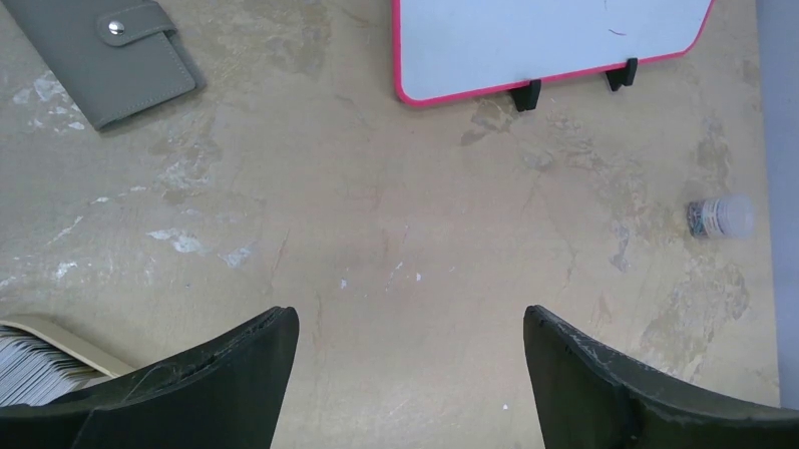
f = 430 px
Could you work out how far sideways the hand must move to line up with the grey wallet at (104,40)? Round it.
Left 8 inches
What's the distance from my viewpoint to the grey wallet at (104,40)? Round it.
11 inches
